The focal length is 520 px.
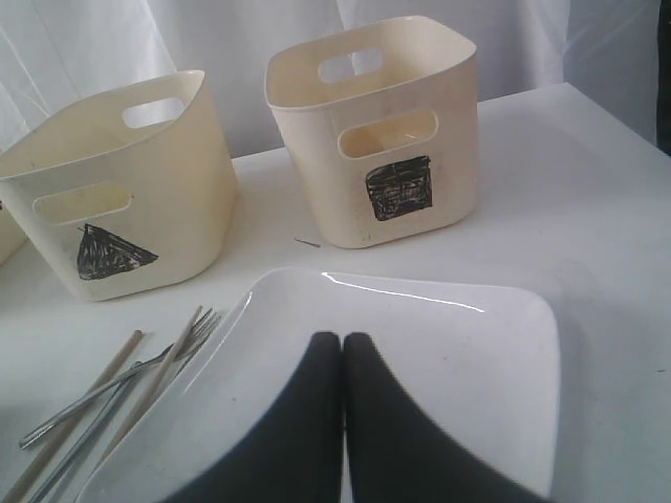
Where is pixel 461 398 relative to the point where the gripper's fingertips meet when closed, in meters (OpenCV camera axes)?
(0.066, 0.055, 0.154)

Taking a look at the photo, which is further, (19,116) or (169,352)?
(19,116)

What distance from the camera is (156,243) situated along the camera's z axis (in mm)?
423

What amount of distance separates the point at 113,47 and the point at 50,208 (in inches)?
14.39

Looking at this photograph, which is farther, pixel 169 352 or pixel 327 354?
pixel 169 352

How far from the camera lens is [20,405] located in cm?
36.3

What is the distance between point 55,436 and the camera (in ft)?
1.071

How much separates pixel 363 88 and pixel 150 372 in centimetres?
37.2

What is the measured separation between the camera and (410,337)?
0.320 metres

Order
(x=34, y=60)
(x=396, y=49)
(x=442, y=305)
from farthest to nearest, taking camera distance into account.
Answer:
(x=34, y=60) → (x=396, y=49) → (x=442, y=305)

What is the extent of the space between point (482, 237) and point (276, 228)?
0.193 m

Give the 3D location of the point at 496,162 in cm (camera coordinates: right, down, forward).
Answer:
(15.4, -6.4, 49.2)

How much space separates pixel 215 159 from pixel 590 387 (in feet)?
1.217

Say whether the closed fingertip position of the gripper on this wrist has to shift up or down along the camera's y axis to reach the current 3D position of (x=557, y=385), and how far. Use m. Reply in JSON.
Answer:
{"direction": "down", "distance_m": 0.044}

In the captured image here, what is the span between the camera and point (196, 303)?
41.5 centimetres

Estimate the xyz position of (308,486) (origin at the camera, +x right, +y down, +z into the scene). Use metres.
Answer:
(-0.003, 0.030, 0.061)

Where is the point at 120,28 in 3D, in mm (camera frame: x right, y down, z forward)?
(-284, -267, 691)

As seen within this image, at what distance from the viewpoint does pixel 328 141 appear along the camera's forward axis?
1.167 ft

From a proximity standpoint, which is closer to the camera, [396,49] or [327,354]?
[327,354]

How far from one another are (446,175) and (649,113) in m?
0.401

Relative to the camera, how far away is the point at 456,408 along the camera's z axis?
0.270m

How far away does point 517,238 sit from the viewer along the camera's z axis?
383mm

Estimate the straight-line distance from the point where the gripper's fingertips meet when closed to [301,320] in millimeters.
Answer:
244

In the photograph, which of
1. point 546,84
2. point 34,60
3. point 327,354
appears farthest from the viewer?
point 34,60

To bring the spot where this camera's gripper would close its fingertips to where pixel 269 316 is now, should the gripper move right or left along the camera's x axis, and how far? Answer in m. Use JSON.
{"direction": "left", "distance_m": 0.047}

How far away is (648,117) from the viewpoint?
24.90 inches

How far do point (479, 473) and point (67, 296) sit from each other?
49.2 centimetres
